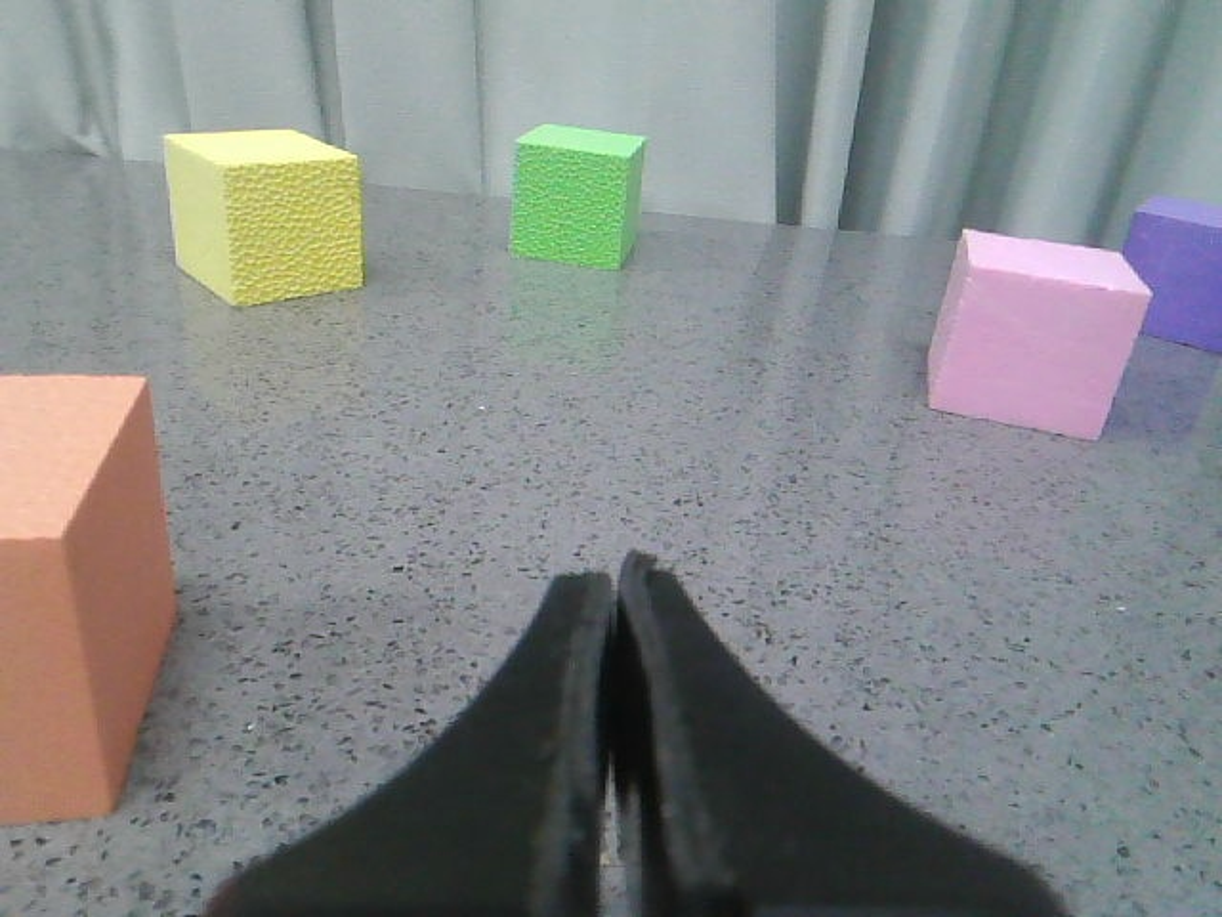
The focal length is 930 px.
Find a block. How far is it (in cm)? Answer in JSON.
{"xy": [86, 577], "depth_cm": 15.7}
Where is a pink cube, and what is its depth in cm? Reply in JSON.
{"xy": [1037, 329], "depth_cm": 34.9}
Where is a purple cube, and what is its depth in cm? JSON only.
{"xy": [1173, 247], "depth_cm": 46.5}
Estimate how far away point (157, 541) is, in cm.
20.4
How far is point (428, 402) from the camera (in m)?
0.34
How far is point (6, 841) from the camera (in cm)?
16.5
